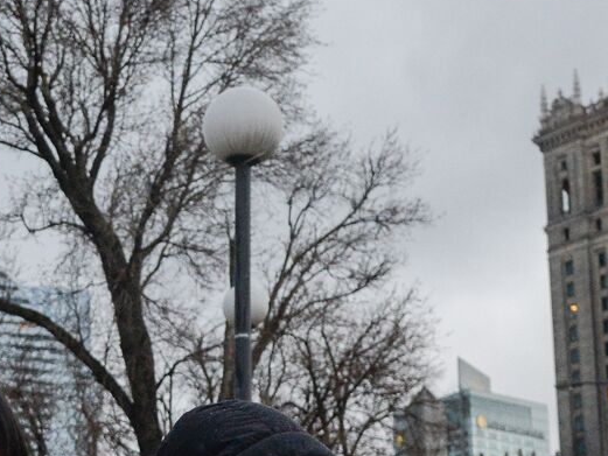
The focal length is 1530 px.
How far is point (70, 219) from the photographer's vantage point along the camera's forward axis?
23124mm

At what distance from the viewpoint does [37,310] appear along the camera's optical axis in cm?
2237

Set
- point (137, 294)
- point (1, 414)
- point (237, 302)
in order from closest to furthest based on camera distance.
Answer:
point (1, 414)
point (237, 302)
point (137, 294)

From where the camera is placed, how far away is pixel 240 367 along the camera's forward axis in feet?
31.5

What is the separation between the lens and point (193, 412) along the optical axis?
349cm

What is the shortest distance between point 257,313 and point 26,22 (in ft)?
22.4

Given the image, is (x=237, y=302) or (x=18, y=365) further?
(x=18, y=365)

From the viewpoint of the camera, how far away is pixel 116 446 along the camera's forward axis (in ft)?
71.6

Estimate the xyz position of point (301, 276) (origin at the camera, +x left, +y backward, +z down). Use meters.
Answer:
(0.04, -22.90, 0.73)

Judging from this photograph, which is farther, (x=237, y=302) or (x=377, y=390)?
(x=377, y=390)

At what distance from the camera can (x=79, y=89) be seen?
76.0ft

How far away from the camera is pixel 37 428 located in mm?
20872

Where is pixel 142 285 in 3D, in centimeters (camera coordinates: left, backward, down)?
(235, -2226, 83)

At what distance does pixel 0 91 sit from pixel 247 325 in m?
13.9

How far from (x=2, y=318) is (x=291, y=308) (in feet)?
13.9

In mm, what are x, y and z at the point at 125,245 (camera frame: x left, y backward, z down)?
(2733, -23348, 268)

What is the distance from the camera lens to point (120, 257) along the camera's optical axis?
864 inches

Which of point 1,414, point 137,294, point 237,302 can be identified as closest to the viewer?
point 1,414

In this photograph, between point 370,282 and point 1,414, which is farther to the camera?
point 370,282

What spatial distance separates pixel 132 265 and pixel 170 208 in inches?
41.2

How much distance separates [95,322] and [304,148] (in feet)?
13.6

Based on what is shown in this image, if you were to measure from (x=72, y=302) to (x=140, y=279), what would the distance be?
133 cm

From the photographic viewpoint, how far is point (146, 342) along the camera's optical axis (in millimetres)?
21366
